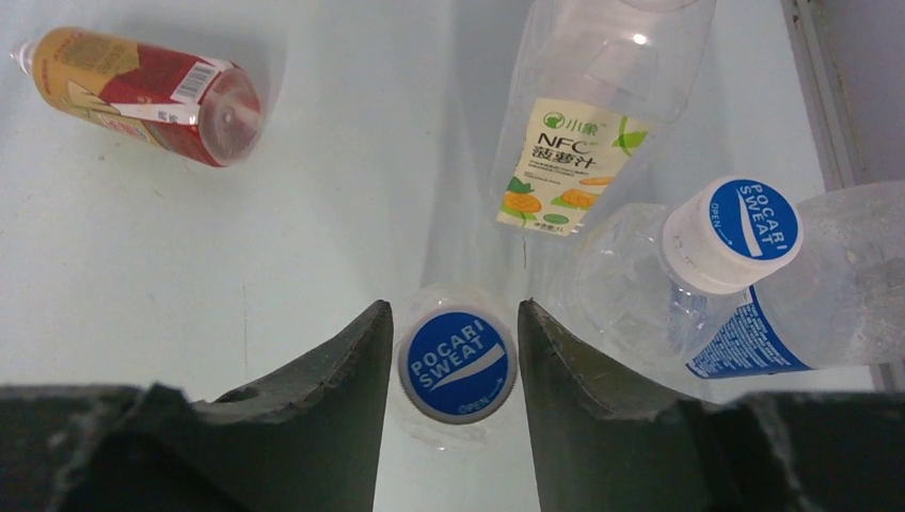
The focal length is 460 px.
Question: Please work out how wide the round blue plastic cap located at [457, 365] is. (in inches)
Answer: 1.1 in

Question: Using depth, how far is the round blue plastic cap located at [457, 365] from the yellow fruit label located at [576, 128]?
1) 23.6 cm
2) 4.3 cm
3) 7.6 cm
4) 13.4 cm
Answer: 4) 13.4 cm

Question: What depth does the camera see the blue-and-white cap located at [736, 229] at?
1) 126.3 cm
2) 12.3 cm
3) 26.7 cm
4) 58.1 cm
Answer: 2) 12.3 cm

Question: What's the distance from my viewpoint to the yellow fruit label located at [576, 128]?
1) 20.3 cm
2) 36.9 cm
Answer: 1) 20.3 cm

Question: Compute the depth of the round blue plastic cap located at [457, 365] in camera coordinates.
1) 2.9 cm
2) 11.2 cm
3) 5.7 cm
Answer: 2) 11.2 cm

